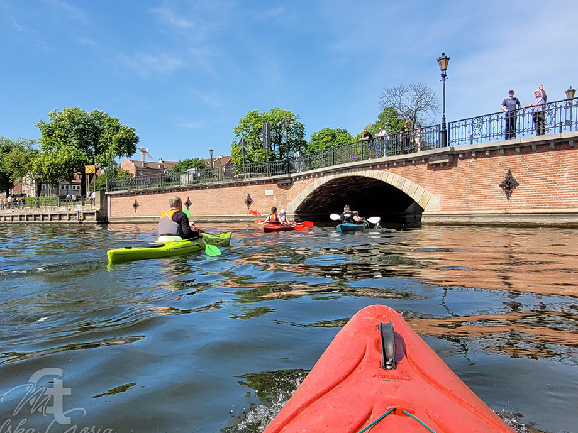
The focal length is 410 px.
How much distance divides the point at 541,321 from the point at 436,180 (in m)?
12.4

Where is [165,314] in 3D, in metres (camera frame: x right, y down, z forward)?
(-1.21, 0.96, 4.01)

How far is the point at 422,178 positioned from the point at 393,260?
30.0ft

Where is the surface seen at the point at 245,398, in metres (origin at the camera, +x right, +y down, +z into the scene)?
(-0.24, 1.00, 2.26)

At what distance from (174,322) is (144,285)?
2.15m

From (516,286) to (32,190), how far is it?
7880 centimetres

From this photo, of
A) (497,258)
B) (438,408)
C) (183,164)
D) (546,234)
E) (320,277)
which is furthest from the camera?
(183,164)

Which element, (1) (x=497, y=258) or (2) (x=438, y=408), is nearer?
(2) (x=438, y=408)

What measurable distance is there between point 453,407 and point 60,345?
2.89m

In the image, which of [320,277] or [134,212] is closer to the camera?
[320,277]

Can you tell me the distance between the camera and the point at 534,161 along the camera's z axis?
1282cm

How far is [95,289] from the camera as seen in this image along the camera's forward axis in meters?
5.31

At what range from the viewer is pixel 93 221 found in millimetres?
32423

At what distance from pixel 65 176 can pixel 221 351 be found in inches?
1671

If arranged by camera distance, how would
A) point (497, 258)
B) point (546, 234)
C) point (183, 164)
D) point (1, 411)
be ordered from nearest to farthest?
point (1, 411)
point (497, 258)
point (546, 234)
point (183, 164)

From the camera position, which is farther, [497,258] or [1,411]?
[497,258]

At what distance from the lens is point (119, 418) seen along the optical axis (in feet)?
6.68

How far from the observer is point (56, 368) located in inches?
106

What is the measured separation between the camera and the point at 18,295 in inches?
196

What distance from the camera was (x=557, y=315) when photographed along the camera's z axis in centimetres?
368

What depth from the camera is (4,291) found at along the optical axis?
522 cm

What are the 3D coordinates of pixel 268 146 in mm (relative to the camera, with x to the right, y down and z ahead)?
(-1093, -3772, 22204)

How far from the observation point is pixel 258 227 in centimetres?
1882
